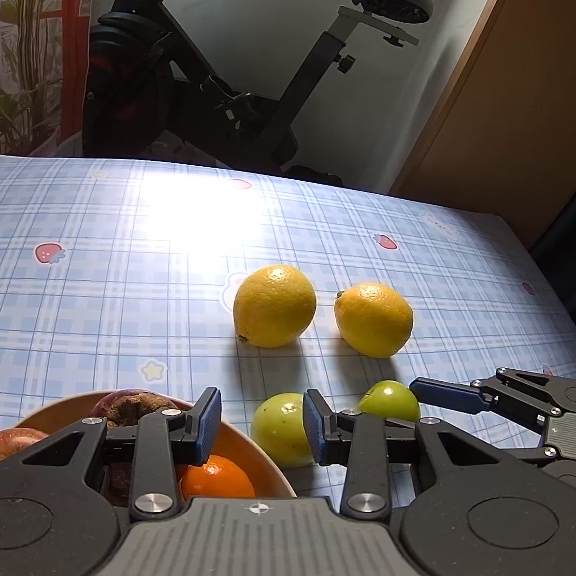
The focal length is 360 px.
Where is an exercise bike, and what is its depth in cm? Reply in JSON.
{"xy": [134, 97], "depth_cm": 89.3}
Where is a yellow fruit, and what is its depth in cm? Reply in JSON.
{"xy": [273, 307], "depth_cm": 22.7}
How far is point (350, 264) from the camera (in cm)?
34.3
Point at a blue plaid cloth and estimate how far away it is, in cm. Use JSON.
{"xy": [45, 279], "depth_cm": 24.7}
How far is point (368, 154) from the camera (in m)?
1.132
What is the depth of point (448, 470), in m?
0.064
